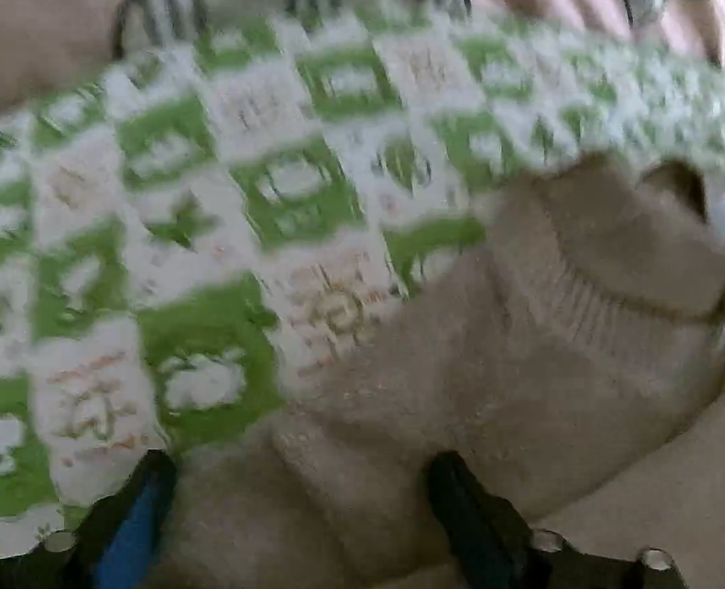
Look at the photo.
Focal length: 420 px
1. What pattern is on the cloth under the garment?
Green and white checks with small pictures
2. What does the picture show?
A brownish-beige knit garment with a ribbed collar lies on a green and white patterned cloth, with dark gripper fingers at the bottom edge.
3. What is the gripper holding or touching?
Apparently the brownish knit garment
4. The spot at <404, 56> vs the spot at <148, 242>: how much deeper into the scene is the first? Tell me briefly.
Roughly 55 millimetres.
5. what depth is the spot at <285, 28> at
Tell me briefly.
The depth is 172 millimetres.
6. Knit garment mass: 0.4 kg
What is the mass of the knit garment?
The knit garment has a mass of 0.4 kg.
